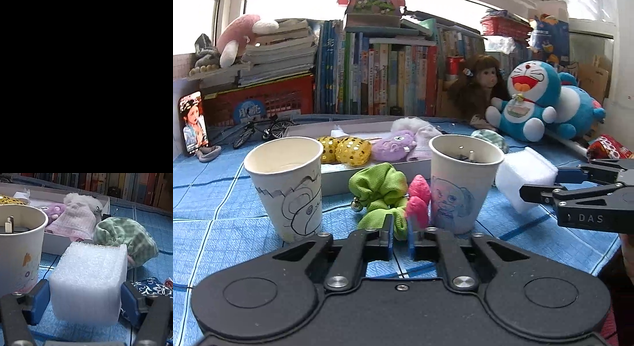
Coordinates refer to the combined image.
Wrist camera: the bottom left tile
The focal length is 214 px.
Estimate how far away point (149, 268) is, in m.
0.302
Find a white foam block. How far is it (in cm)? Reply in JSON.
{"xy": [89, 279], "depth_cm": 13.9}
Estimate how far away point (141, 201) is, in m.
0.626
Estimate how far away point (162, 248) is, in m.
0.364
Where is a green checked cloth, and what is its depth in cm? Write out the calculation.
Pixel: (123, 237)
Opposite edges: (99, 222), (152, 258)
Apparent span = sqrt((152 - 99)^2 + (258 - 222)^2) = 64 px
Real span: about 8.3 cm
Distance from the camera = focal length * real span / apparent span = 214 * 8.3 / 64 = 27.8 cm
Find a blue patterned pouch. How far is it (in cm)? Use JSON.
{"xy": [153, 288], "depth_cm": 21.7}
